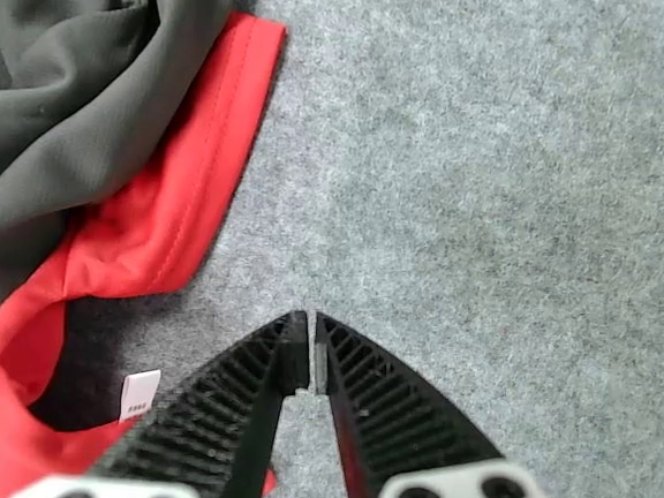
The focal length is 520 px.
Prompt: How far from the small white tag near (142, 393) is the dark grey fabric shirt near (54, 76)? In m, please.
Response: 0.103 meters

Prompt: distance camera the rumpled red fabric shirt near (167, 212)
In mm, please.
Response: 174 millimeters

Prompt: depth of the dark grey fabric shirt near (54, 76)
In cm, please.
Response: 16.2 centimeters

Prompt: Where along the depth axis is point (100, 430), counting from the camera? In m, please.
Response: 0.158 meters

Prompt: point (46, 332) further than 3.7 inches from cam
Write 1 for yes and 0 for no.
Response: 1

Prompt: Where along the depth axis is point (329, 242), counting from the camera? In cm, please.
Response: 19.0 centimeters

